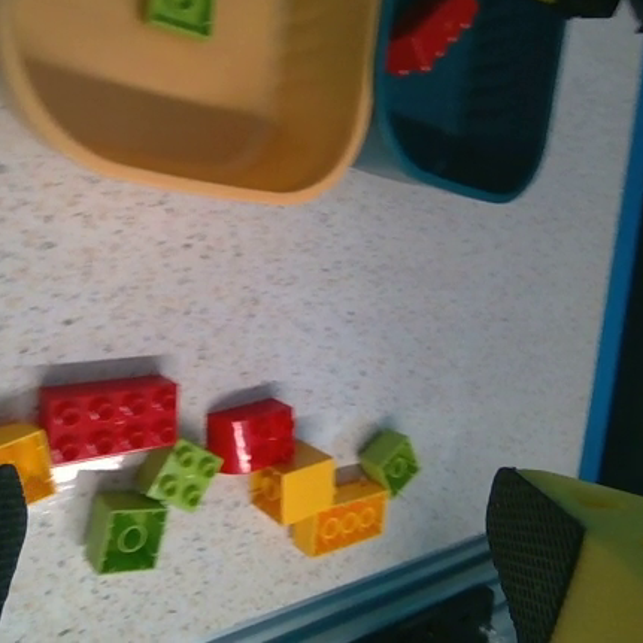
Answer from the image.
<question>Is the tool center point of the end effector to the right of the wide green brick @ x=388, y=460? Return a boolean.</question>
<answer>False</answer>
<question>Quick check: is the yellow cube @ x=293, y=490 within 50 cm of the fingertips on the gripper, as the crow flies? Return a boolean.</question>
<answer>True</answer>
